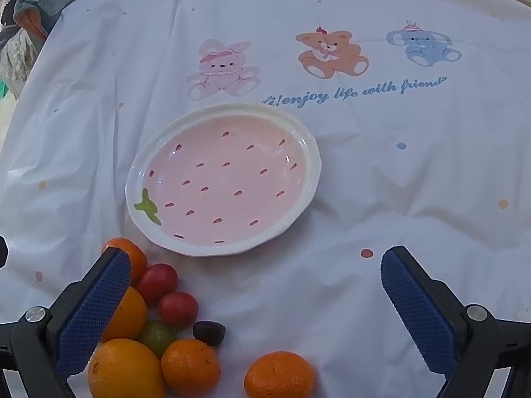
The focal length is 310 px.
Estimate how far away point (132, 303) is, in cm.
20.4
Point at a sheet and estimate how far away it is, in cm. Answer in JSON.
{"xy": [475, 140], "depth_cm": 28.2}
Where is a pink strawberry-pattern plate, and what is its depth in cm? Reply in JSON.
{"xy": [228, 176], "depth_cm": 32.6}
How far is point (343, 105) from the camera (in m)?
0.360
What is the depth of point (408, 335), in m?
0.176
